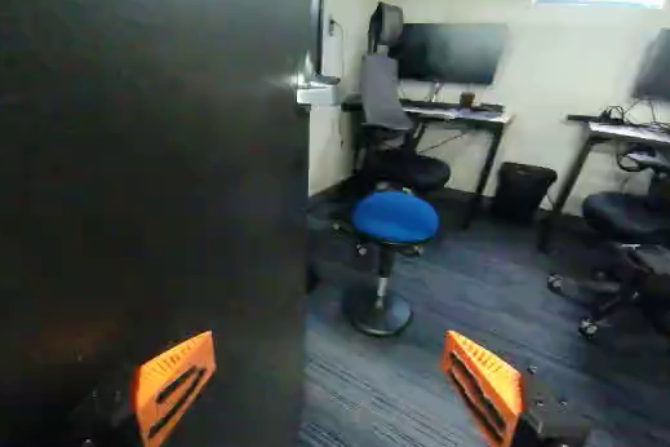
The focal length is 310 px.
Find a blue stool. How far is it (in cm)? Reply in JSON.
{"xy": [391, 218], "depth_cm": 116.4}
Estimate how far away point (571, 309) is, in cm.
159.2
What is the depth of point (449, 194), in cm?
283.1
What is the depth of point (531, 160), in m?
2.384
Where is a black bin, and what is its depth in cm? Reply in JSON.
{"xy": [523, 186], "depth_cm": 230.0}
